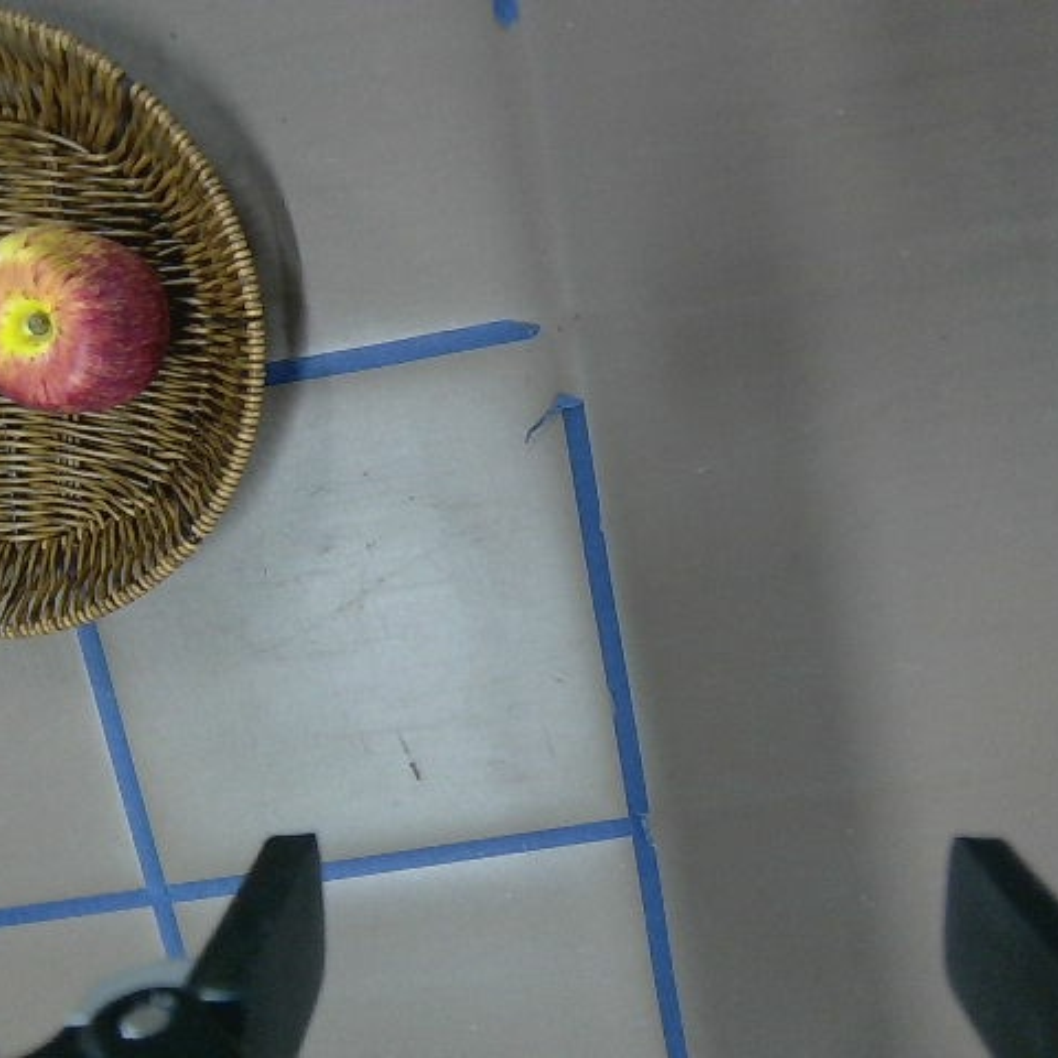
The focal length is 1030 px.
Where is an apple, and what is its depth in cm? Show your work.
Position in the image: (69, 307)
Opposite edges: (68, 228), (68, 413)
Apparent size = 413 - 228 = 185 px
True size ≈ 6.9 cm
Distance = focal length · true size / apparent size = 1030 · 6.9 / 185 = 38.4 cm
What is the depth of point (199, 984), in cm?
10.9
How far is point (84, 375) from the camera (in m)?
0.381
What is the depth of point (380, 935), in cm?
50.5
